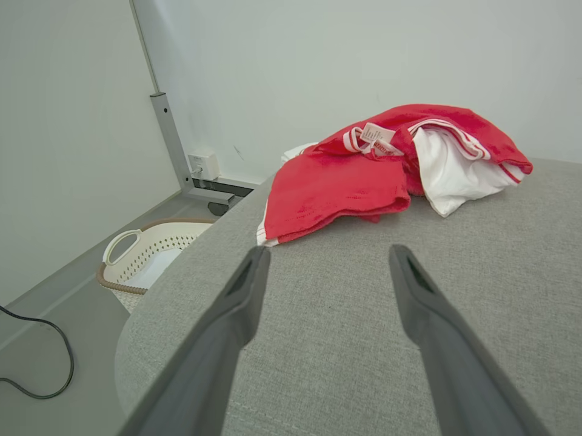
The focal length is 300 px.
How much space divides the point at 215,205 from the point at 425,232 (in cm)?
84.4

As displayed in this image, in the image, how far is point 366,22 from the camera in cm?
61.2

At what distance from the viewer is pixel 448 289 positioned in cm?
21.8

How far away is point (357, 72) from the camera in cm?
68.0

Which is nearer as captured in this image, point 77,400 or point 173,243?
point 77,400

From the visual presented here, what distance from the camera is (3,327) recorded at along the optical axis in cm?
62.0

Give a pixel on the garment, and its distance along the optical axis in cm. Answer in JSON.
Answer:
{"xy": [370, 176], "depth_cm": 27.9}

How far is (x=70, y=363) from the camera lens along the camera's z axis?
560 millimetres

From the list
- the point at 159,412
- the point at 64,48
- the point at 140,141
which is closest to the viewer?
the point at 159,412

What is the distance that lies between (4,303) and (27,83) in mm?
440

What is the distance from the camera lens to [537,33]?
488 millimetres

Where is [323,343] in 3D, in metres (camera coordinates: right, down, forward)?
(0.022, 0.083, 0.198)

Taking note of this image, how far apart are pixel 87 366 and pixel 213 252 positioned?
1.457 feet

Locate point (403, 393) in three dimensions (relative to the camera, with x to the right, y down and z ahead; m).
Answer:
(0.063, 0.099, 0.163)

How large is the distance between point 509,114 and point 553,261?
512mm

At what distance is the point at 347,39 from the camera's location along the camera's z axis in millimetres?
648

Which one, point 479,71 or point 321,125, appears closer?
point 479,71

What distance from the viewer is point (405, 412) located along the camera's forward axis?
15.6cm
